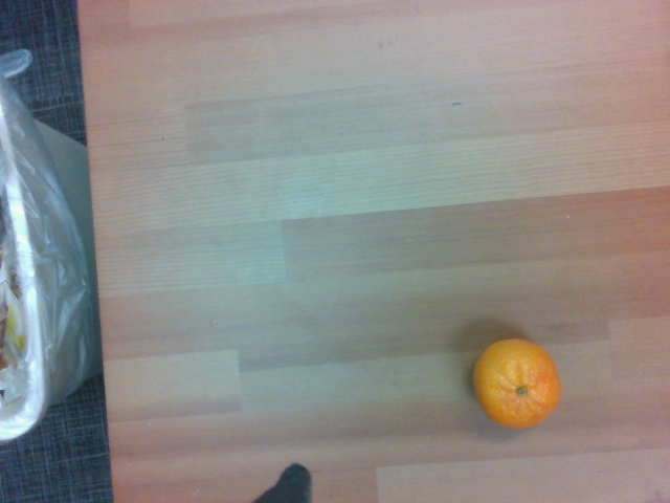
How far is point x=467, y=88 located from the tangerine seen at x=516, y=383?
19.5 cm
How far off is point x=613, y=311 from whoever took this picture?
42.1 cm
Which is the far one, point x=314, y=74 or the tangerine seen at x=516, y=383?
point x=314, y=74
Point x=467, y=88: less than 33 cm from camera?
no
